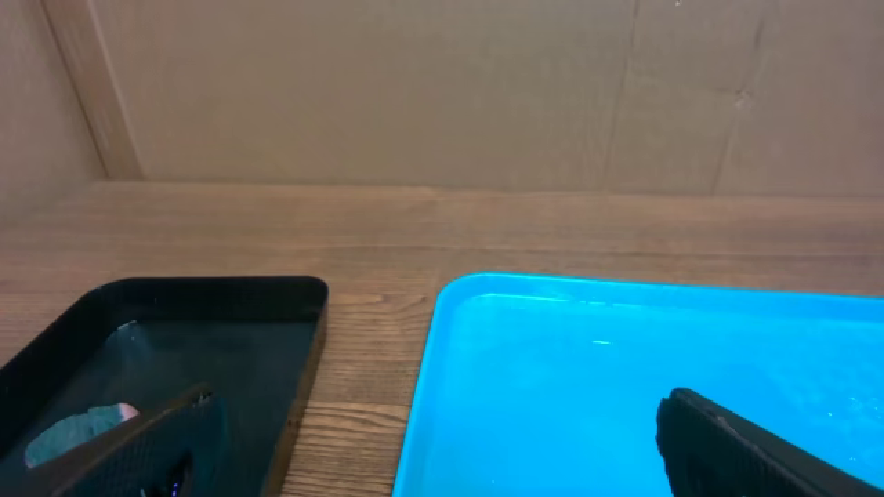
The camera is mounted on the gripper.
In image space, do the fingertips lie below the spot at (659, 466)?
No.
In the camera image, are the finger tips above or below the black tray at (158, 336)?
Below.
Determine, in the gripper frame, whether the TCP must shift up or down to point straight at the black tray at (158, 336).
Down.
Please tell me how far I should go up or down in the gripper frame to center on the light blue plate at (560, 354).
Down: 146 millimetres.
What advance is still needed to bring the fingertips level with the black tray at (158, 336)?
Roughly 218 millimetres.
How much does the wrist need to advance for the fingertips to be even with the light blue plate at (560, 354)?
Roughly 197 millimetres.
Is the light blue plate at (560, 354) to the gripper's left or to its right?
Right.
